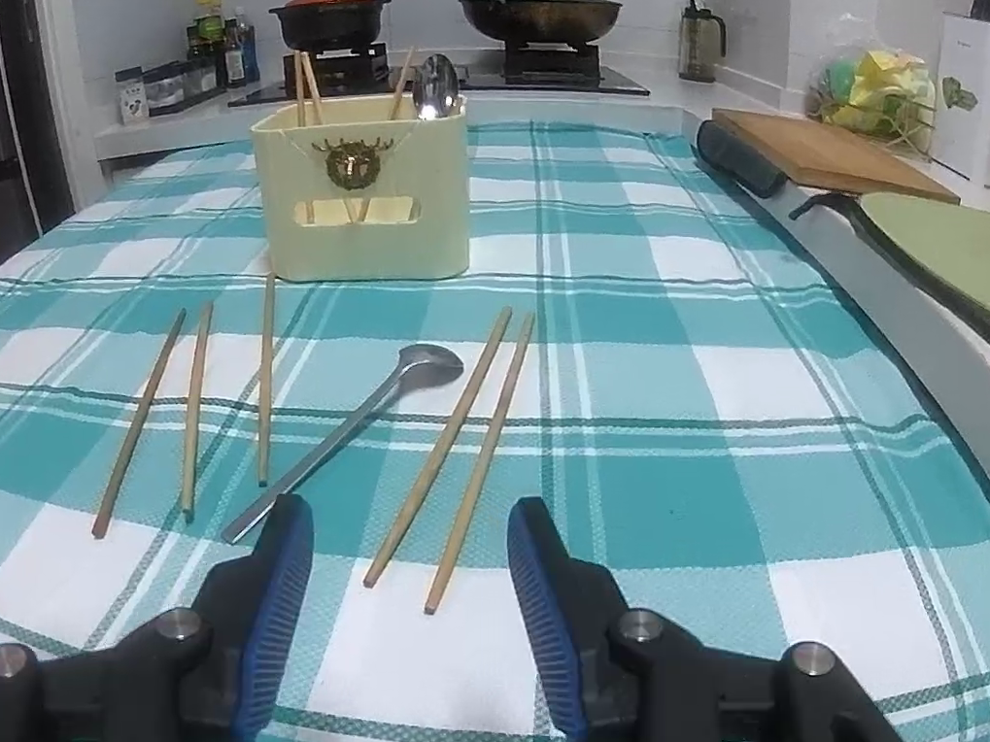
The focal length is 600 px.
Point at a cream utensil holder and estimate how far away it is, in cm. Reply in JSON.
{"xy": [408, 168], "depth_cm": 41.1}
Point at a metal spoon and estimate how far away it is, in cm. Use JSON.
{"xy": [425, 365], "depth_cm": 33.2}
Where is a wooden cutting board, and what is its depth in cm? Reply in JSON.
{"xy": [818, 154], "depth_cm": 48.5}
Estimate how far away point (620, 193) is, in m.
0.61
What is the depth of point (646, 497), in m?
0.25
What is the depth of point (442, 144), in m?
0.40
